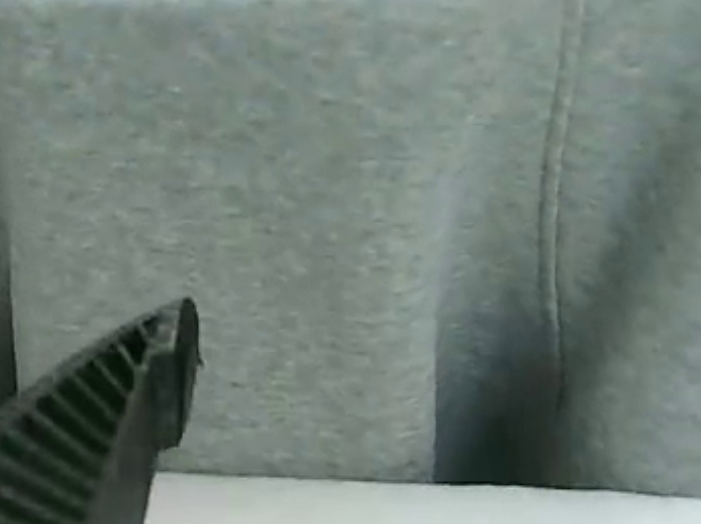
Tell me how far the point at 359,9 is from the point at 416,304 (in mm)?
106

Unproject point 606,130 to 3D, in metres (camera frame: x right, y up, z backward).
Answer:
(0.083, 0.043, -0.305)

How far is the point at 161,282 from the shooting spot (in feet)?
1.070

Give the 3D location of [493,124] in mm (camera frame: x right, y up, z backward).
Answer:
(46, 45, -299)

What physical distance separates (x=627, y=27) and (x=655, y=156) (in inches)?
1.82

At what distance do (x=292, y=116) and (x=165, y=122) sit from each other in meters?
0.044

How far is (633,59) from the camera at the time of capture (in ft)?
0.953

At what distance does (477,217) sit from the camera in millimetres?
322

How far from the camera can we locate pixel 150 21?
0.287 meters

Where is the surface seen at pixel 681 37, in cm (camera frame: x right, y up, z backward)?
(10.1, 6.9, -28.6)

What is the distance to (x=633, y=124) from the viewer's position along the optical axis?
30.3 cm

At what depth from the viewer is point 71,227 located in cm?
31.7

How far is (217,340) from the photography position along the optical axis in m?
0.337

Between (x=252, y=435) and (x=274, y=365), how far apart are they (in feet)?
0.104

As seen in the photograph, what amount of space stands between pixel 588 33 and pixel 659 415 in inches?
5.54

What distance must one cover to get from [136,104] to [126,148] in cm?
1.7

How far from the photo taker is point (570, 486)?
0.374m

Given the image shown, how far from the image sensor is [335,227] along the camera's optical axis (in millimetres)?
314
